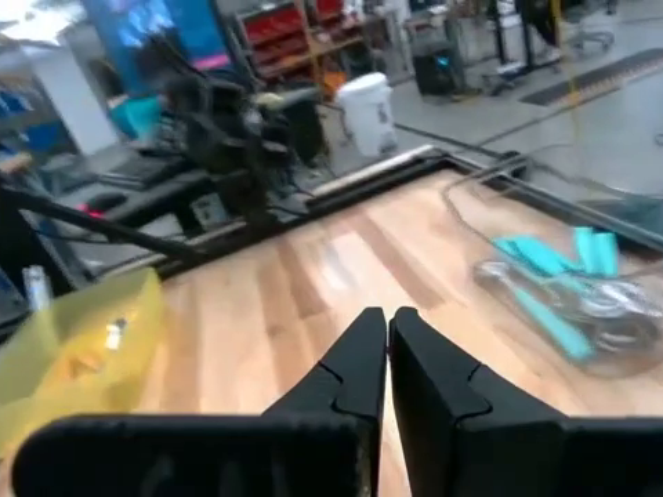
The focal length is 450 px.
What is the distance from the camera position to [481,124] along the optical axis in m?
3.713

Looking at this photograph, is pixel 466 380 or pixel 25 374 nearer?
pixel 466 380

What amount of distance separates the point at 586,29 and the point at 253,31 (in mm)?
3770

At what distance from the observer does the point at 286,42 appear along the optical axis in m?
5.361

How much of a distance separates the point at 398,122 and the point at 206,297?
4.190 metres

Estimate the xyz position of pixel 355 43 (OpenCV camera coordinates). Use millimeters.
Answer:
(295, -2501, 5470)

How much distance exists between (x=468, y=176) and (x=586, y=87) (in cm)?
370.2

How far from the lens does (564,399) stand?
1.130 ft

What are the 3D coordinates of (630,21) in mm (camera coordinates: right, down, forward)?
(3241, -2465, 4750)

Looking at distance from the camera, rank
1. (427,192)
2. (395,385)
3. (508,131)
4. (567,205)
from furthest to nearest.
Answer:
(508,131)
(427,192)
(567,205)
(395,385)

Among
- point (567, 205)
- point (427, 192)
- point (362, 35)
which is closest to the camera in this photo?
point (567, 205)

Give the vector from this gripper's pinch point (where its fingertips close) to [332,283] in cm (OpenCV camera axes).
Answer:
(-1.2, 2.9, 50.6)

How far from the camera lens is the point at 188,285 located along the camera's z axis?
0.761m

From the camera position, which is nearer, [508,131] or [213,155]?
[213,155]

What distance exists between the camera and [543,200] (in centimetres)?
60.7

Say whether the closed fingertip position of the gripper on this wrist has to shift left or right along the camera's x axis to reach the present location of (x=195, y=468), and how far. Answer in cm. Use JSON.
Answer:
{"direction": "left", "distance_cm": 2.4}

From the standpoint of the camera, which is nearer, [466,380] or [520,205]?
[466,380]

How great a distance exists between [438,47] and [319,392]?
545.4 centimetres

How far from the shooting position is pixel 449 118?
4168 millimetres

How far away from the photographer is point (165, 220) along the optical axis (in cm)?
116.9

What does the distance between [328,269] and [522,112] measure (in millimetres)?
3592

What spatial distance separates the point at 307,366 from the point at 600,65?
4.793m

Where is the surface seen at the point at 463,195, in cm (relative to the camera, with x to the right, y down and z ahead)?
(21.4, -8.6, 72.4)

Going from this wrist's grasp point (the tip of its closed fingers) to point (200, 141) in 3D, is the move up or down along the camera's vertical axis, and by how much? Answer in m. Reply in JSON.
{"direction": "up", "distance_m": 0.157}

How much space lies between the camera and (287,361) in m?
0.498

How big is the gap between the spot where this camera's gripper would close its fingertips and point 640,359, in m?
0.347

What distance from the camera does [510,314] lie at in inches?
17.69
